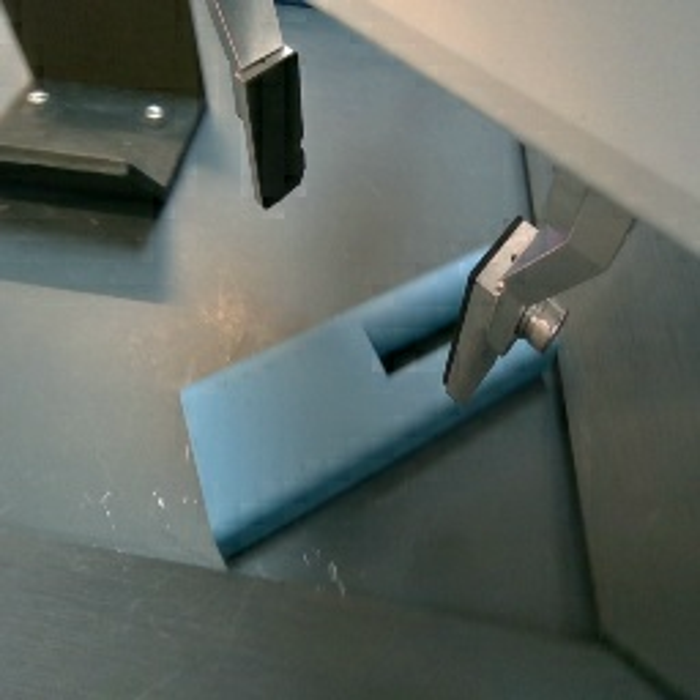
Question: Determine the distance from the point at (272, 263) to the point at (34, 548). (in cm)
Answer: Roughly 13.4 cm in a straight line.

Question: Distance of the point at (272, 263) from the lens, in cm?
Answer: It's about 22.1 cm away.

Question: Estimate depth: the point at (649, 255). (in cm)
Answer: It's roughly 17.4 cm from the lens.

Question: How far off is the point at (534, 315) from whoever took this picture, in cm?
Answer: Estimated at 10.7 cm.

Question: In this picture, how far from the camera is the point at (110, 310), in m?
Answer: Depth: 0.204 m.

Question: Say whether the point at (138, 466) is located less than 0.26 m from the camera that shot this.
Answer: Yep

